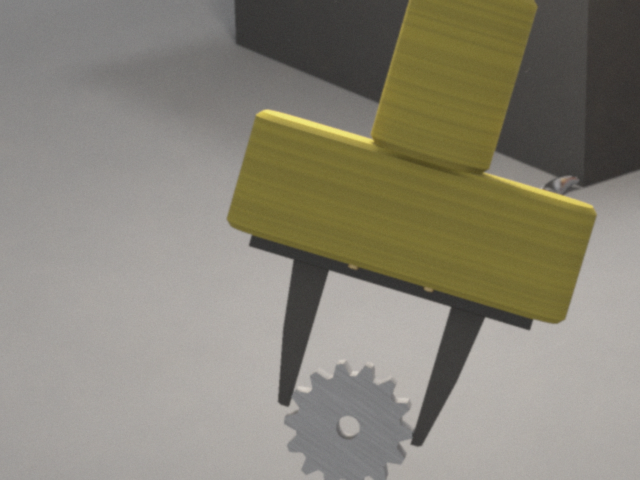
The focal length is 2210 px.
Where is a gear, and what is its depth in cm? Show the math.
Location: (356, 403)
Opposite edges: (284, 419), (402, 419)
Span in pixels = 402 - 284 = 118 px
Real span ≈ 5.2 cm
Distance = focal length · real span / span in pixels = 2210 · 5.2 / 118 = 97.4 cm
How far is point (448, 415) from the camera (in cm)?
116.1
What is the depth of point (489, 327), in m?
1.26
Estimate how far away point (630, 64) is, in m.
1.44
